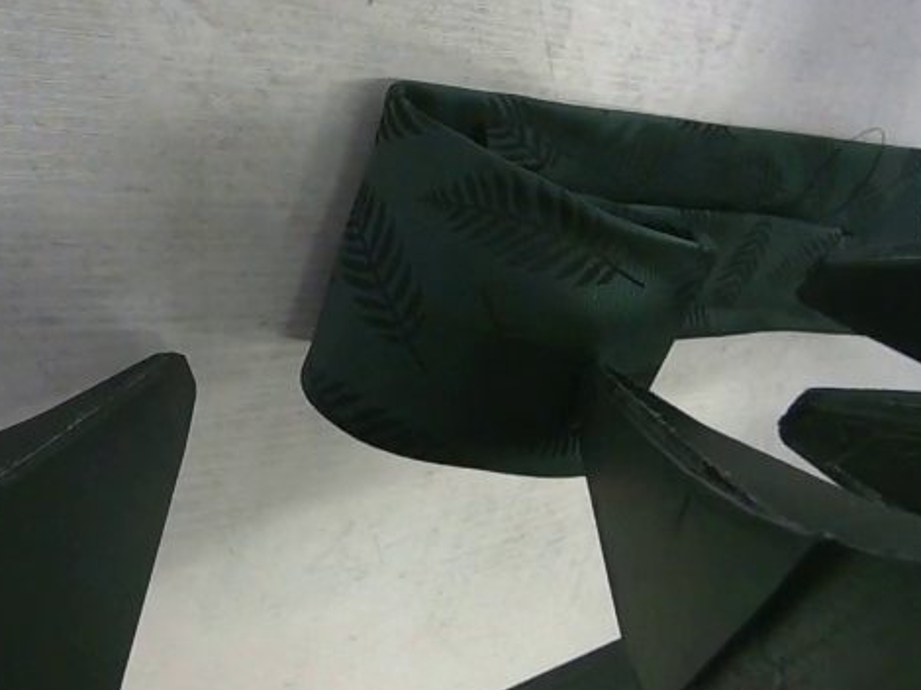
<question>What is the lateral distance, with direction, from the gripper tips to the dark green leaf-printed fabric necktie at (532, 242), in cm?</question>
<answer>2.6 right</answer>
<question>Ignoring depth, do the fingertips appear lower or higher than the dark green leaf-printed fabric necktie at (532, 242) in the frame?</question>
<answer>lower</answer>
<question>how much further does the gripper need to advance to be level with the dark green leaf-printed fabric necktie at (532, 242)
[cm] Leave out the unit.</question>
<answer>1.0</answer>
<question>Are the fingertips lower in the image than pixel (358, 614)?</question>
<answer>no</answer>
